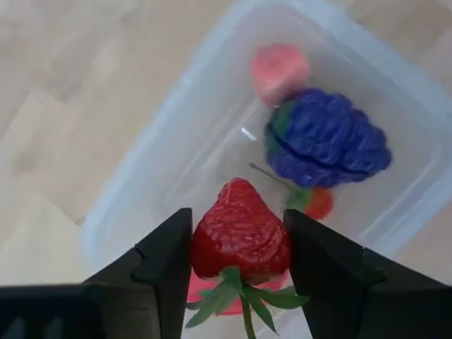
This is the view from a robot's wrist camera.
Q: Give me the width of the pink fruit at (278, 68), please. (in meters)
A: Best guess: 0.030 meters.
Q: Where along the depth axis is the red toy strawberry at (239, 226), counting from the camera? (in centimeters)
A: That's 8.9 centimeters.
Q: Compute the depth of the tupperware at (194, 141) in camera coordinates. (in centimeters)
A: Around 19.2 centimeters.
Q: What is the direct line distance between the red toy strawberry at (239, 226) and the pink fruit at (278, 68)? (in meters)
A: The distance is about 0.093 meters.
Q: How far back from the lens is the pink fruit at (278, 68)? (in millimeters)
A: About 150 millimeters from the camera.
